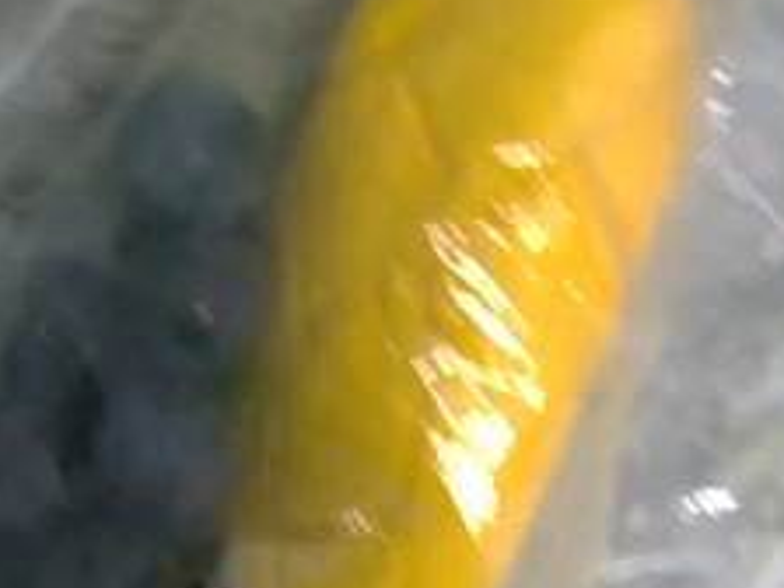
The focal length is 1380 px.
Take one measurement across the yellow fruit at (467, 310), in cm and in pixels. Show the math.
True size ≈ 4.3 cm
Opposite edges: (277, 240), (602, 360)
Size in the image = √((602 - 277)² + (360 - 240)²) = 346 px
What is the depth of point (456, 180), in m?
0.15
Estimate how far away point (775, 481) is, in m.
0.27
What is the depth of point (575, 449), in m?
0.24
